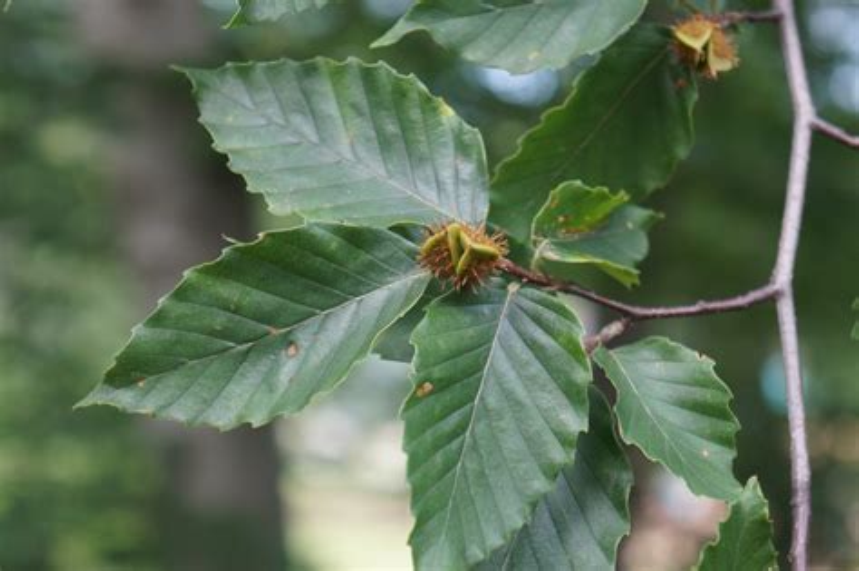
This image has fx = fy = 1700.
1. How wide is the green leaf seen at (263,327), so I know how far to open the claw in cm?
4.3
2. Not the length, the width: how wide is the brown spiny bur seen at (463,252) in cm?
2.1
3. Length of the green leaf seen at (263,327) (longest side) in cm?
9.1
